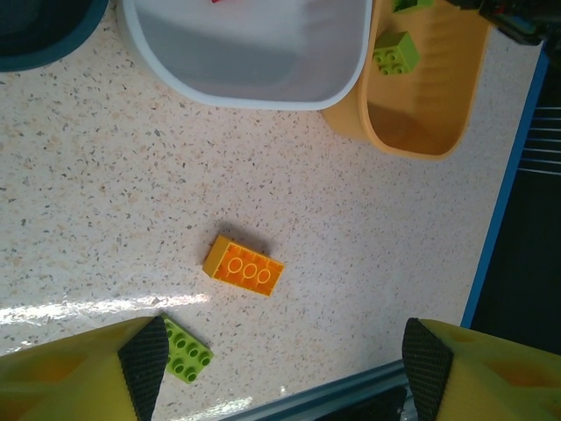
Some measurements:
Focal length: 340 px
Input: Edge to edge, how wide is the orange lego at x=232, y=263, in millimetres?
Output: I'd say 31 millimetres.
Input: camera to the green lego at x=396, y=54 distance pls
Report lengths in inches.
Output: Roughly 12.2 inches.
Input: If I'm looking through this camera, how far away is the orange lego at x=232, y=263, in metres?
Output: Looks like 0.269 metres.
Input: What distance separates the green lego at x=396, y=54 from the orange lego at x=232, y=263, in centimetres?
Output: Around 23.6 centimetres, point to point.
